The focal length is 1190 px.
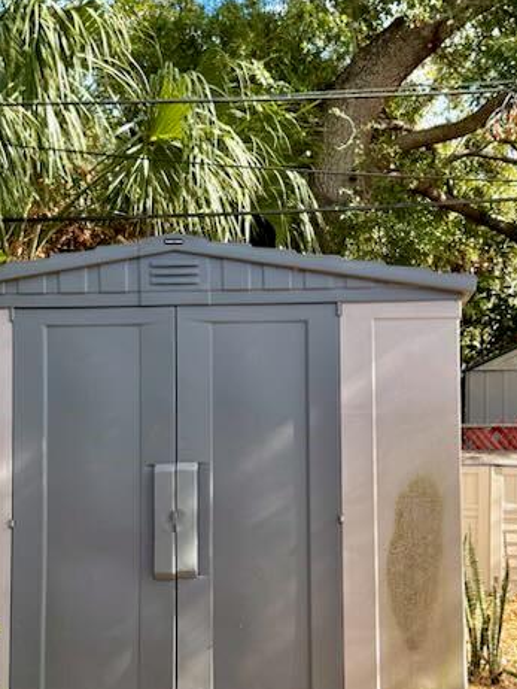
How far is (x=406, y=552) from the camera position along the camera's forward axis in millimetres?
5590

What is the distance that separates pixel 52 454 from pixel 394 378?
1.68m

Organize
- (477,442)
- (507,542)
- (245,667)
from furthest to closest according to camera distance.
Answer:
(477,442), (507,542), (245,667)

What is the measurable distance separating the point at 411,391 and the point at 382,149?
29.8 ft

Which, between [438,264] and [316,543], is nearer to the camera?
[316,543]

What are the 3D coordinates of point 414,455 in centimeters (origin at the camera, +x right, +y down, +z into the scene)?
(74, 53, 563)

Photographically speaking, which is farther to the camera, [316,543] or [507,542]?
[507,542]

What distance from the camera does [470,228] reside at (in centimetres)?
1627

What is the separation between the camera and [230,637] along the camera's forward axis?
18.3ft

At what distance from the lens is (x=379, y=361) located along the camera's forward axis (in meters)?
5.69

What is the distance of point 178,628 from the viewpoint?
558 centimetres

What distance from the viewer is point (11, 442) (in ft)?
18.9

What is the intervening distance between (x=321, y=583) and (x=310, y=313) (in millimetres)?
1286

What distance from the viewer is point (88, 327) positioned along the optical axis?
5.82 m

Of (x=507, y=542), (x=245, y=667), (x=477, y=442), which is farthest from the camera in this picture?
(x=477, y=442)

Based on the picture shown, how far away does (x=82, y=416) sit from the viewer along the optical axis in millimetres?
5776

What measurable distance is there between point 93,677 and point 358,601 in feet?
4.30

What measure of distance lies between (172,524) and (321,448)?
0.79 m

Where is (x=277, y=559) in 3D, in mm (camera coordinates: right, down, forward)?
(92, 1025, 5621)

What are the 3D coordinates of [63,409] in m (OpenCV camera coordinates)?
(-0.95, 0.32, 5.79)

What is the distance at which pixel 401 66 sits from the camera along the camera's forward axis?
46.9 ft

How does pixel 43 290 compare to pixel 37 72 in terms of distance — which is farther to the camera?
pixel 37 72

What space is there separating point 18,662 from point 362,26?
1048 cm
